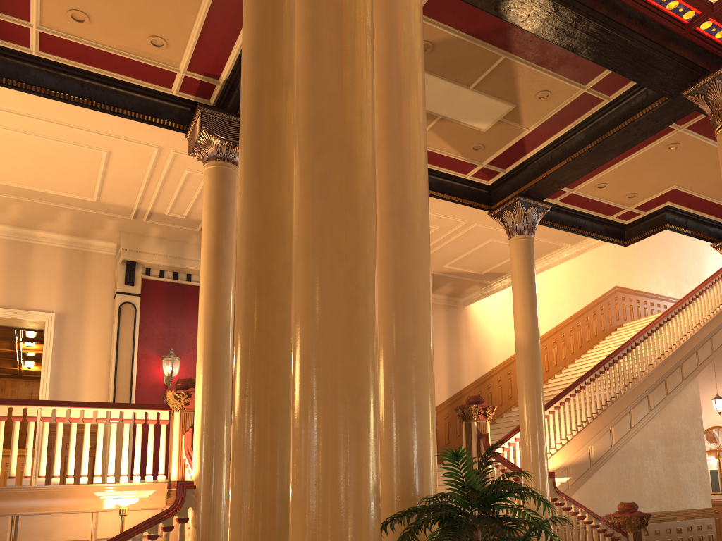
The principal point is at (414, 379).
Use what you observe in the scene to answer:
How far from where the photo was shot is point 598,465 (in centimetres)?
1064

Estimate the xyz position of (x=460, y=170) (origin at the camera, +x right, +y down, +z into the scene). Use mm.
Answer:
(667, -2871, 8421)

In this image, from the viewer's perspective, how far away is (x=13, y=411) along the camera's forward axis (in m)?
6.27

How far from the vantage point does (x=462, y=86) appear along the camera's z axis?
6633 mm

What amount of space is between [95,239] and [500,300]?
900 centimetres

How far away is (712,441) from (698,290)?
6.25 metres

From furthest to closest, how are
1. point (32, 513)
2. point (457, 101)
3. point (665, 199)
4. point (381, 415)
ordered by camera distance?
point (665, 199) → point (457, 101) → point (32, 513) → point (381, 415)

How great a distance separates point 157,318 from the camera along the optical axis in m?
10.6

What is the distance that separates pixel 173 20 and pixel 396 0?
2.82 metres

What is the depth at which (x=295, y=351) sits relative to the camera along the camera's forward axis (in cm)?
238

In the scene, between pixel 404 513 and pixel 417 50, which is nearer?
pixel 404 513

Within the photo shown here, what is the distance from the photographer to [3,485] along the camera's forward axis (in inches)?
539

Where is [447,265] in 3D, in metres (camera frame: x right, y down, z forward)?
(0.73, -2.28, 12.22)

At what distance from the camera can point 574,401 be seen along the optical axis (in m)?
12.7

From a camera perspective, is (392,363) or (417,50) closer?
(392,363)

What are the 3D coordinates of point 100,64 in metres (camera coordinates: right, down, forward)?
(-3.12, -3.14, 6.10)

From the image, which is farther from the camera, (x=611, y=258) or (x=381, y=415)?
(x=611, y=258)

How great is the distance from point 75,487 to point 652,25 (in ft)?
23.8

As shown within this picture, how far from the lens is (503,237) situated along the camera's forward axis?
36.2 ft

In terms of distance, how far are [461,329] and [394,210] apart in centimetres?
1085

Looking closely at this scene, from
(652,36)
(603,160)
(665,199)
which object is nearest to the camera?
(652,36)

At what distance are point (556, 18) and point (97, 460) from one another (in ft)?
20.4

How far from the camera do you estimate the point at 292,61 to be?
11.1ft
